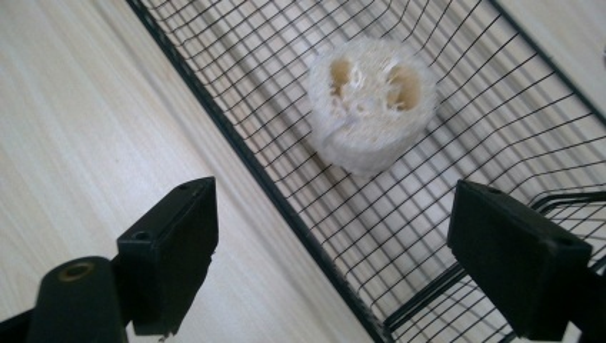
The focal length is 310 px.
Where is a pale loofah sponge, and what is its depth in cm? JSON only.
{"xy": [370, 93], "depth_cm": 14.3}
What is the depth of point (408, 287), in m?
0.208
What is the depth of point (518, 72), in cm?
22.2
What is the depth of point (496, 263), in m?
0.077
